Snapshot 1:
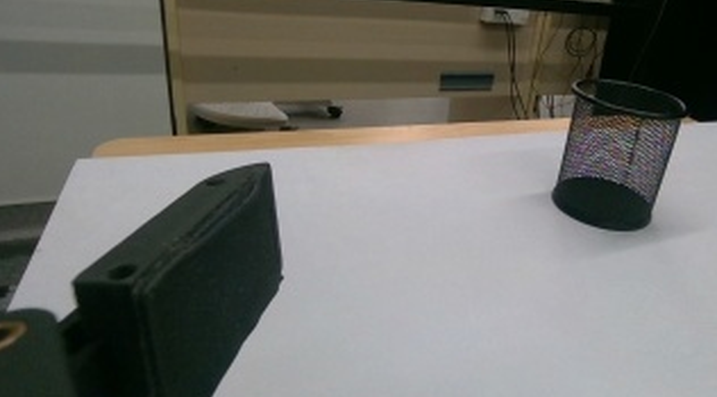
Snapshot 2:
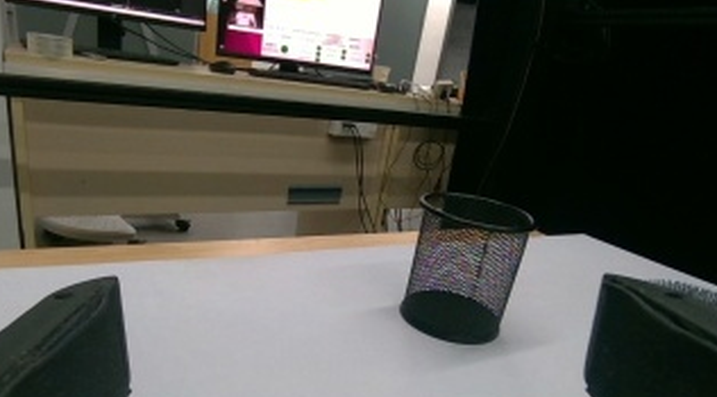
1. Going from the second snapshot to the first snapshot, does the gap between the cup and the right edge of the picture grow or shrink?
shrink
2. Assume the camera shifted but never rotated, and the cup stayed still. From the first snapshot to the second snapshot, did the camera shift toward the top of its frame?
yes
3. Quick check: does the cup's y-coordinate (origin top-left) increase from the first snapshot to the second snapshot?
yes
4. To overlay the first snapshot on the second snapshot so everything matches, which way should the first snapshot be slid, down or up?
down
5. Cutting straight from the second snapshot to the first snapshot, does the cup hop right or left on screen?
right
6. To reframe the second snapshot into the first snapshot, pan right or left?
left
